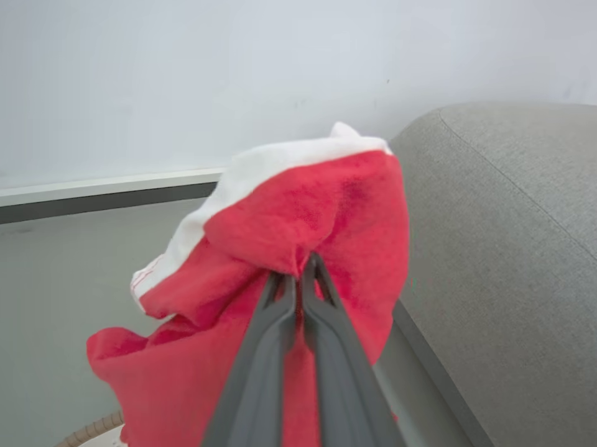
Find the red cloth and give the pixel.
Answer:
[291,224]

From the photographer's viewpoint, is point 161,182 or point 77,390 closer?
point 77,390

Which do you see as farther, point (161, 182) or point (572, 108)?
point (161, 182)

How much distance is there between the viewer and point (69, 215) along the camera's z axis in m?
0.542

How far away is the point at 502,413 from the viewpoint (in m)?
0.335

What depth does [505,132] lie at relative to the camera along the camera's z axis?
0.371m

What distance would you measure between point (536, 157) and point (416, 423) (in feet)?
1.330

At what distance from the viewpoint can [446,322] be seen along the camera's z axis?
385 mm

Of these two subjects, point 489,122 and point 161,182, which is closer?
point 489,122

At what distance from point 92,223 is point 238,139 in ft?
1.019

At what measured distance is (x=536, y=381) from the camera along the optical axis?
0.980ft

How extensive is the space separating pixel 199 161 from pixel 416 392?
1.832 ft

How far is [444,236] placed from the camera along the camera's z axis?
0.374 metres

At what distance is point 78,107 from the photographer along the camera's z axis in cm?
43.1

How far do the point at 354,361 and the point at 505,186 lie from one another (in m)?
0.351

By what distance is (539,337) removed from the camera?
0.967 ft

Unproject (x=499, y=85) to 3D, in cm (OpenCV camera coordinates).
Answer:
(51.3, -35.3, 78.3)

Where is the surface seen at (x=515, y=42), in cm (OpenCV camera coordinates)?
(49.1, -41.2, 69.2)
